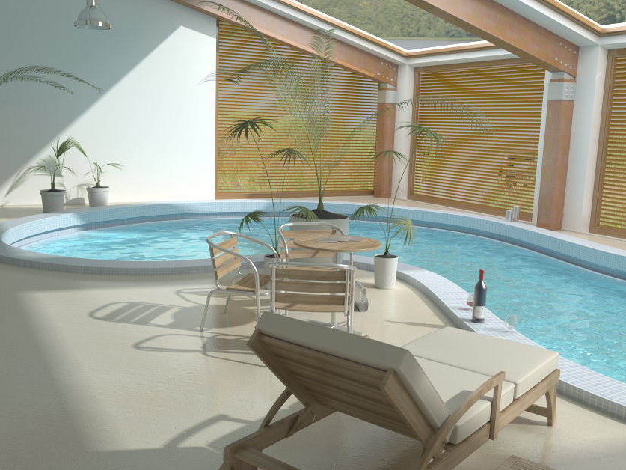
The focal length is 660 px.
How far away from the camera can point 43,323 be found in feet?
17.3

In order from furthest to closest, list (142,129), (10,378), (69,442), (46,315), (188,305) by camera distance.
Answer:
(142,129), (188,305), (46,315), (10,378), (69,442)

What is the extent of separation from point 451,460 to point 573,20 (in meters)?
9.24

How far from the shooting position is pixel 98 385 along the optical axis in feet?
13.4

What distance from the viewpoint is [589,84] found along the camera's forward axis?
1079 centimetres

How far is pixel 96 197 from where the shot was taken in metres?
12.1

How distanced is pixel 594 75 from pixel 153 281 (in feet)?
26.0

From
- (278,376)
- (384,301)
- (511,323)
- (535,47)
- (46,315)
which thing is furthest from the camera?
(535,47)

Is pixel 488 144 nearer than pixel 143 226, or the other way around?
pixel 143 226

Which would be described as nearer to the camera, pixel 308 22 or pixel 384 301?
pixel 384 301

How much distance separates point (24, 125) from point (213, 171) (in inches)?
144

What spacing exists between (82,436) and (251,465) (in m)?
1.13

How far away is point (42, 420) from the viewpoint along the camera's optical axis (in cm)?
360

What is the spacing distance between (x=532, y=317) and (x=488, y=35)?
198 inches

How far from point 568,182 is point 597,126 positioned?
3.39ft

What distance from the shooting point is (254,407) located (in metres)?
3.85

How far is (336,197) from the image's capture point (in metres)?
15.3

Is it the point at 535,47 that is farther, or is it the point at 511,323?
the point at 535,47

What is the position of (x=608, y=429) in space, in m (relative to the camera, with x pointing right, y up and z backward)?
(1.66, -1.09, -3.70)

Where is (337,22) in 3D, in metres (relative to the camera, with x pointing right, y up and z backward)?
(0.51, 4.39, -13.74)

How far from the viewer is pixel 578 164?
11.1 meters

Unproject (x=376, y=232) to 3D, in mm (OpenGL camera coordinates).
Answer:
(1162, 48, -12108)

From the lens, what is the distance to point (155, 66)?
42.1 feet
